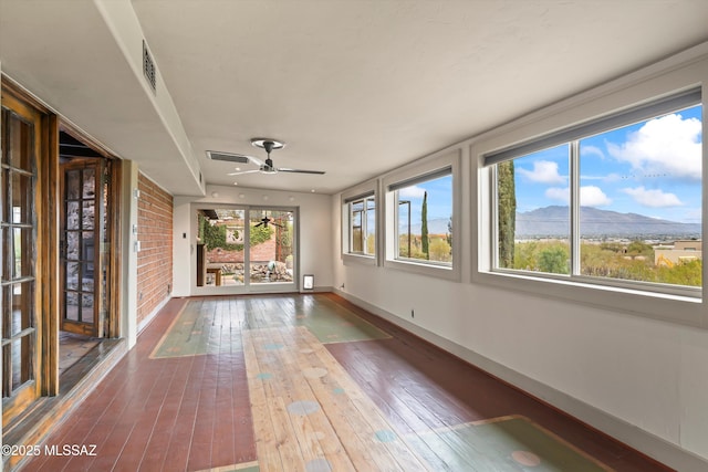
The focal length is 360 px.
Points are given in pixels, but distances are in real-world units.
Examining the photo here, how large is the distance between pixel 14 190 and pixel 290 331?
328 cm

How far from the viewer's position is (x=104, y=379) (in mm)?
3145

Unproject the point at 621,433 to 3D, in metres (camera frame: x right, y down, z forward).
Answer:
(1.68, 1.25, 2.27)

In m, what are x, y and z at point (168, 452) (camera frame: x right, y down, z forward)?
(-1.09, 1.27, 2.12)

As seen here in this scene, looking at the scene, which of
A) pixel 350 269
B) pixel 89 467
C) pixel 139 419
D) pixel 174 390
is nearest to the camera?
pixel 89 467

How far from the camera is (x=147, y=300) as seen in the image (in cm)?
509

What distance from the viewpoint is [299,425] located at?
95.3 inches

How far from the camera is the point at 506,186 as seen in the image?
11.5ft

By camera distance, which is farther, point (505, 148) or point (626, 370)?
point (505, 148)

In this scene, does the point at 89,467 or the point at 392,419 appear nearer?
the point at 89,467

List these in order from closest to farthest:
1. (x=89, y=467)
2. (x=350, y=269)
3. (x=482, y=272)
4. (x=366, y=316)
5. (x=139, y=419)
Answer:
1. (x=89, y=467)
2. (x=139, y=419)
3. (x=482, y=272)
4. (x=366, y=316)
5. (x=350, y=269)

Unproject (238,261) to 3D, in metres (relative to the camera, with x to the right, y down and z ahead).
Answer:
(-2.50, 0.55, 7.80)

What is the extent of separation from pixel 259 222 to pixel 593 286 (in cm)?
667

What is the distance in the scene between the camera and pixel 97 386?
301 centimetres

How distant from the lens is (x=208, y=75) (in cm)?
240

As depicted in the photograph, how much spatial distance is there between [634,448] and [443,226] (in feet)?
9.00

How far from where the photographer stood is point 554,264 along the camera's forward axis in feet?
9.73

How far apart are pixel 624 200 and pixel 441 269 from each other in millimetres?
1947

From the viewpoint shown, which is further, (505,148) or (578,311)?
(505,148)

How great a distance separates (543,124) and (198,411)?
341cm

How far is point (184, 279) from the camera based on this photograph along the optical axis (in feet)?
24.1

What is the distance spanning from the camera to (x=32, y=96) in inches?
86.5

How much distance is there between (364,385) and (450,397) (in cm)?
71
